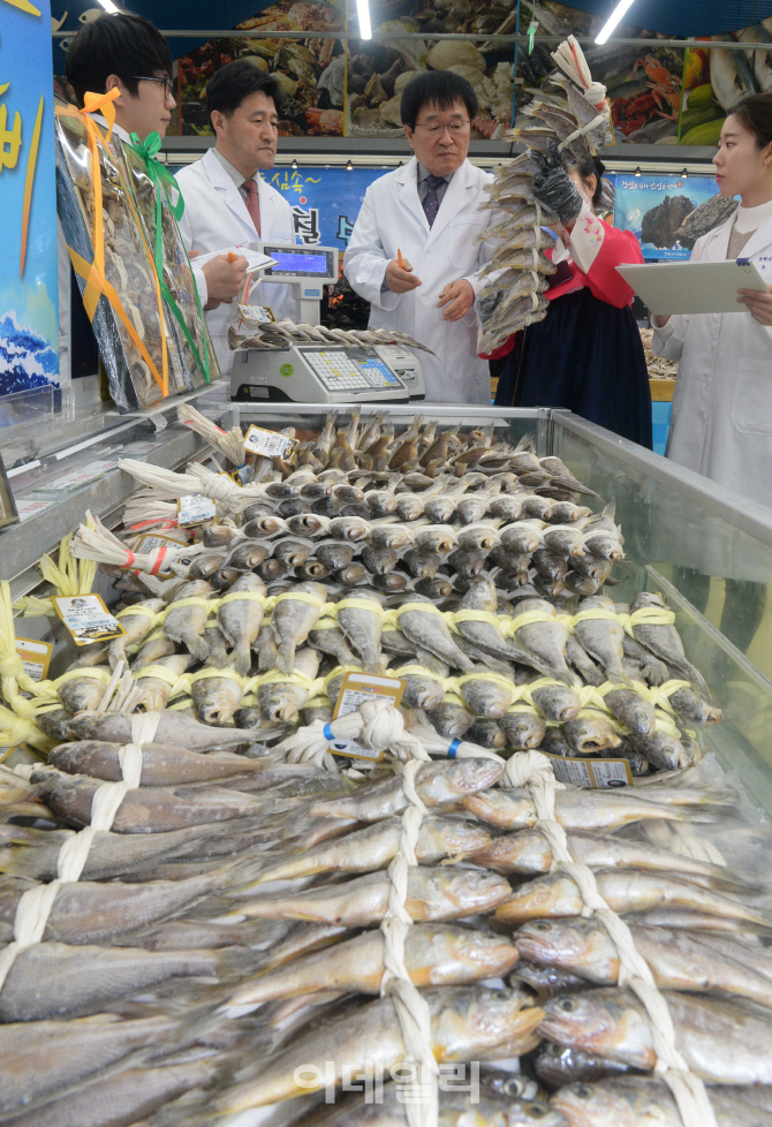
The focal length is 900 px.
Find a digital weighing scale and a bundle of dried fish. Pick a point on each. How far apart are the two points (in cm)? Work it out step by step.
Digital weighing scale: pixel (320, 358), depth ≈ 188.6 cm
Bundle of dried fish: pixel (551, 204), depth ≈ 179.7 cm
Difference in the image plane ≈ 54.9 cm
Depth difference = 188.6 − 179.7 = 8.9 cm
Straight-line distance = √(difference in the image plane² + depth difference²) = √(54.9² + 8.9²) = 55.6 cm
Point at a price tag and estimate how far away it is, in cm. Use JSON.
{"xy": [592, 772], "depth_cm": 88.6}
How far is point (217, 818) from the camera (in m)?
0.808
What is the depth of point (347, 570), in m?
1.113
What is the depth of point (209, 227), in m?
2.407
